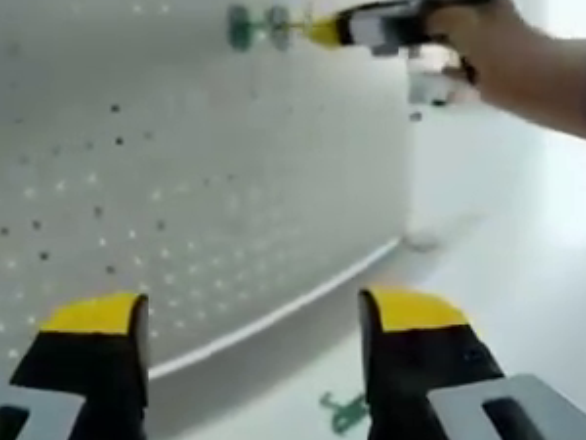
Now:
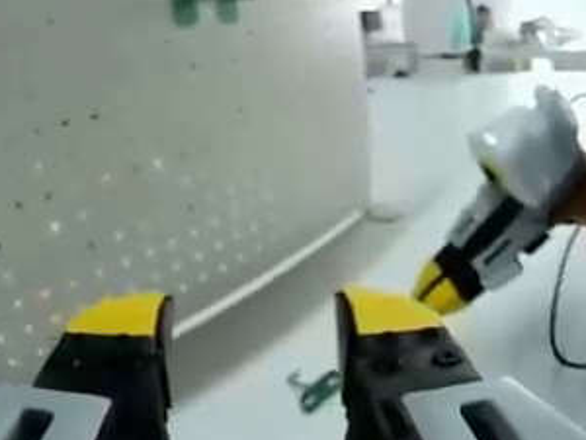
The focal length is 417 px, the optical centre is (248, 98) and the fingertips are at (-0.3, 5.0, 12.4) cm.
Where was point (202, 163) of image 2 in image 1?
[246, 184]
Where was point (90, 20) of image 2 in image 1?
[142, 40]
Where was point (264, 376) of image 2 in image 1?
[297, 396]
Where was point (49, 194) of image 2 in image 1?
[99, 209]
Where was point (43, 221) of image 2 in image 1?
[92, 235]
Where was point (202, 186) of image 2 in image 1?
[246, 207]
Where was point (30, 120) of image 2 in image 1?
[77, 135]
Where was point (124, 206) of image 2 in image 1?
[172, 224]
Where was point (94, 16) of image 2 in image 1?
[146, 37]
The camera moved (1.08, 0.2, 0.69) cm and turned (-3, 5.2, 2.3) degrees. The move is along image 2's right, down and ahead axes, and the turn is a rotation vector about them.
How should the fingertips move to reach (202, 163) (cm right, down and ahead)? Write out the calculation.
In image 1: (246, 184)
Lens distortion: too large to triangulate
Depth ≈ 38.4 cm
Right of the camera ≈ -4.4 cm
Down from the camera ≈ 6.0 cm
Offset = (right, down, depth) - fingertips = (-4.4, 6.0, 38.4) - (-0.3, 5.0, 12.4) = (-4.1, 1.0, 26.0) cm
Between the fingers? no
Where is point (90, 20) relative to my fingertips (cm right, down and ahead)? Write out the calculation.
In image 1: (142, 40)
Lens distortion: too large to triangulate
Depth ≈ 30.5 cm
Right of the camera ≈ -12.3 cm
Down from the camera ≈ -6.1 cm
Offset = (right, down, depth) - fingertips = (-12.3, -6.1, 30.5) - (-0.3, 5.0, 12.4) = (-12.0, -11.1, 18.1) cm
Between the fingers? no
